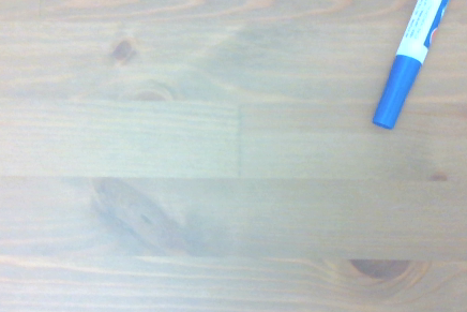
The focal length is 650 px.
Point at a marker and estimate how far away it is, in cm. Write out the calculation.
Position in the image: (426, 20)
Endpoints: (414, 10), (440, 21)
Span in the image = sqrt((440 - 414)^2 + (21 - 10)^2) = 28 px
True span ≈ 1.6 cm
Depth = focal length * true span / span in the image = 650 * 1.6 / 28 = 37.1 cm
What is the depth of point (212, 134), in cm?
37.8
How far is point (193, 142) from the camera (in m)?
0.378
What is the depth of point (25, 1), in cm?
38.5
